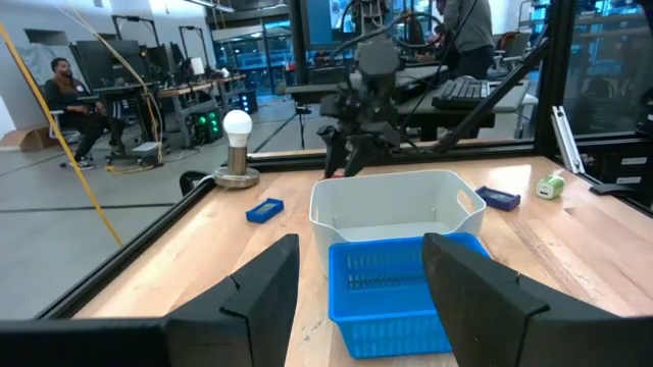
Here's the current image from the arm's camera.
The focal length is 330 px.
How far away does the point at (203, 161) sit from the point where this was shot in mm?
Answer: 3974 mm.
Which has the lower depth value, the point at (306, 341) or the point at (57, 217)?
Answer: The point at (306, 341).
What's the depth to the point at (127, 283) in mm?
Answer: 421 mm.
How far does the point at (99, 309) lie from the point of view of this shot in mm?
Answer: 380 mm.
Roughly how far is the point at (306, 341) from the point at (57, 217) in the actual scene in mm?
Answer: 3433 mm.
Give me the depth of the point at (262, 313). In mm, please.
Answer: 67 mm.
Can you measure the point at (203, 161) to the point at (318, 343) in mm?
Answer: 3989 mm.
